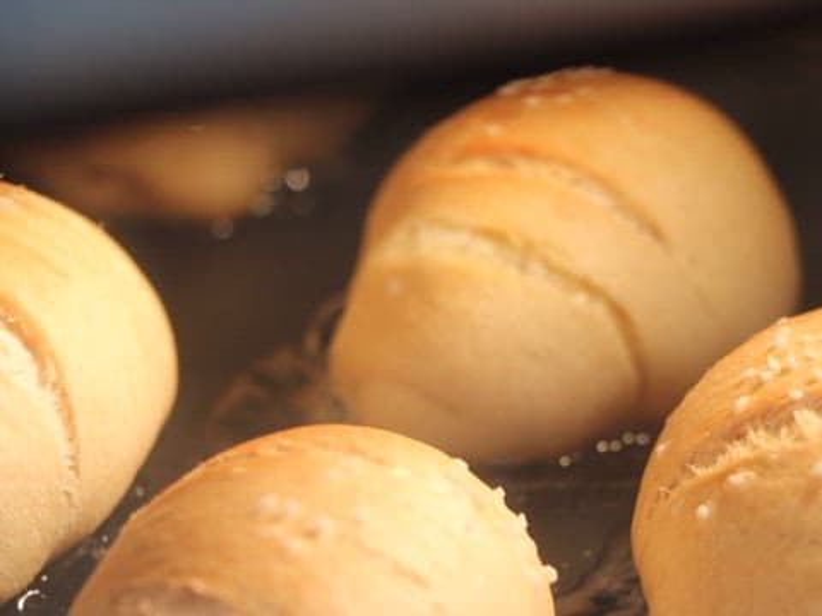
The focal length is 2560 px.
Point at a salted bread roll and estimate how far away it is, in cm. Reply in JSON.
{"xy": [560, 267], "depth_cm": 42.1}
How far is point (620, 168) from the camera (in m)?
0.428
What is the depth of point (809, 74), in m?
0.440
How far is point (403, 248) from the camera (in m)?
0.431
